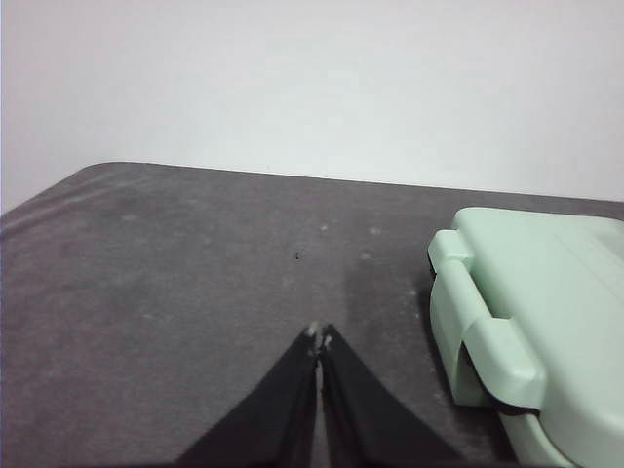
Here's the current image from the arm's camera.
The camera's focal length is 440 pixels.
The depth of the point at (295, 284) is 425 millimetres.
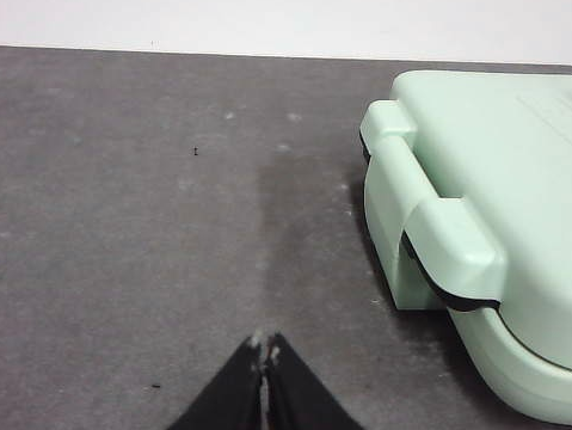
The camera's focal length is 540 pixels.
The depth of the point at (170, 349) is 268 millimetres.
